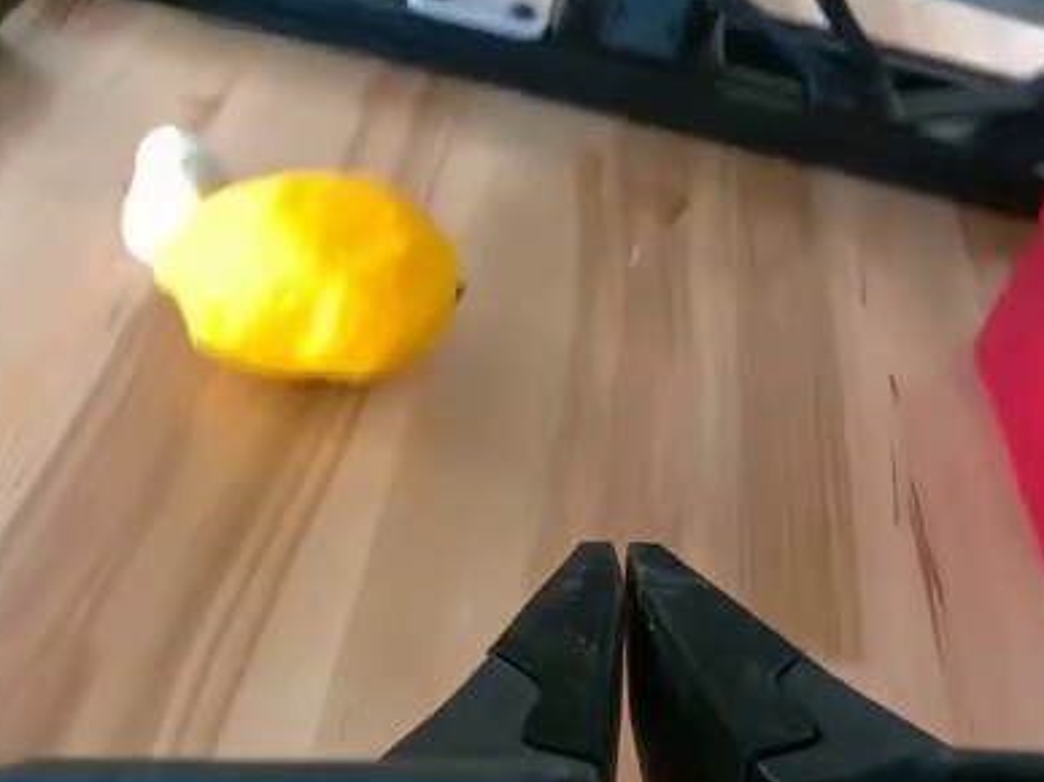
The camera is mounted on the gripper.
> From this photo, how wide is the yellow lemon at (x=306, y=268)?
1.9 inches
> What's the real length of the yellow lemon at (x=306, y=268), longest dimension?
2.9 inches
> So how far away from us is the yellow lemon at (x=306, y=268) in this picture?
7.7 inches
